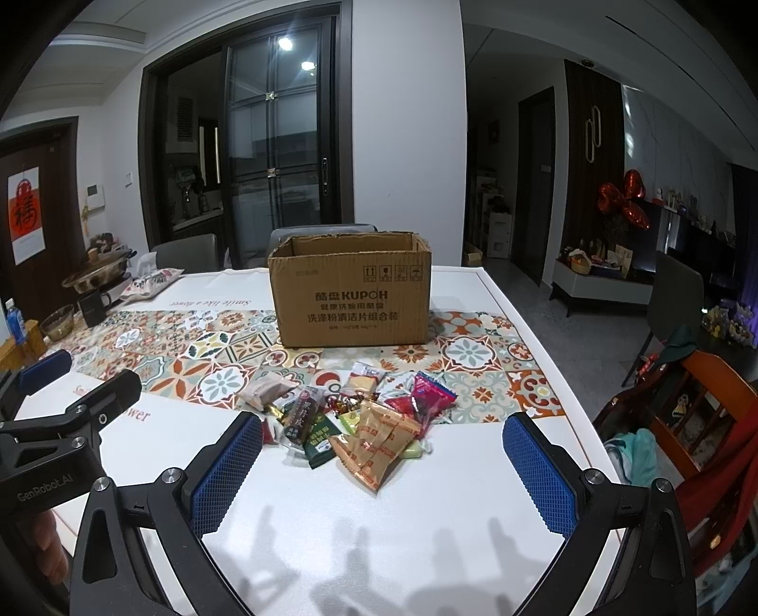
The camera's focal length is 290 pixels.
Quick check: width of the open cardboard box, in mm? Around 231 millimeters, I'd say.
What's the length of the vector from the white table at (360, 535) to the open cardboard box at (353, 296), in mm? About 308 millimeters.
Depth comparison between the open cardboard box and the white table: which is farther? The open cardboard box is further.
